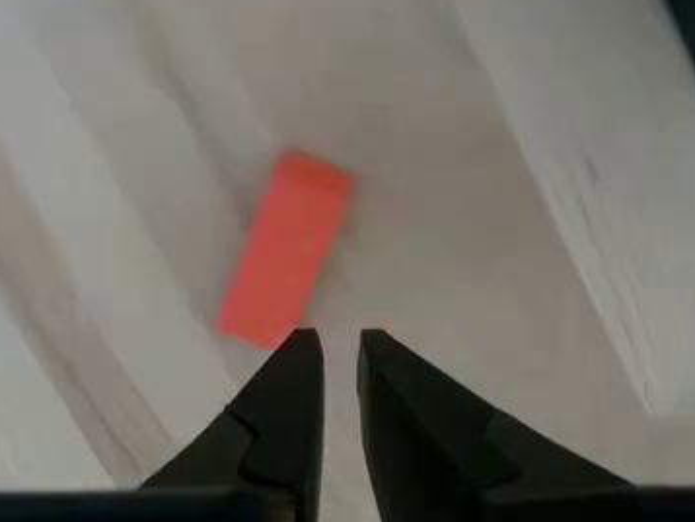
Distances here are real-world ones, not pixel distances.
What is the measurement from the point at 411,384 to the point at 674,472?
0.126 m

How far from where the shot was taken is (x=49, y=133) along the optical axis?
15.0 centimetres

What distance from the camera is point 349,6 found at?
147 millimetres

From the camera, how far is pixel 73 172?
0.152 m

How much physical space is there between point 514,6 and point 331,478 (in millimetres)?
127

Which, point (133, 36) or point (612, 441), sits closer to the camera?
point (133, 36)

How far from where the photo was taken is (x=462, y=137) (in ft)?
0.507

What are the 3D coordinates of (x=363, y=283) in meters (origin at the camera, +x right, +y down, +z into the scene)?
(0.003, 0.006, 0.162)

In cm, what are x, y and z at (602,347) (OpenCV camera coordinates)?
(6.4, 2.2, 16.8)

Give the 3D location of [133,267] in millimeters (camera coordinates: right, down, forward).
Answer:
(-56, 2, 158)

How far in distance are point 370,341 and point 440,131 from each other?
0.070 meters

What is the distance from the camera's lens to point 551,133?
0.509 feet

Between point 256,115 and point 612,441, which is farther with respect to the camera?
point 612,441

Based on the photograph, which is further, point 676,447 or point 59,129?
point 676,447

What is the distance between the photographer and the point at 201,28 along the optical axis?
146mm

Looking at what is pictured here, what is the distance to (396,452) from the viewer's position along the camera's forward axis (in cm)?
8.3

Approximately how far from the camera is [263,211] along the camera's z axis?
0.505 feet

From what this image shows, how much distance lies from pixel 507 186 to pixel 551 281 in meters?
0.027

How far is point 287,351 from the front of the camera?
95 millimetres

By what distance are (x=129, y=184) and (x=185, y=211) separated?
1.6 centimetres

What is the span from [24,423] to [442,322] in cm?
11.7
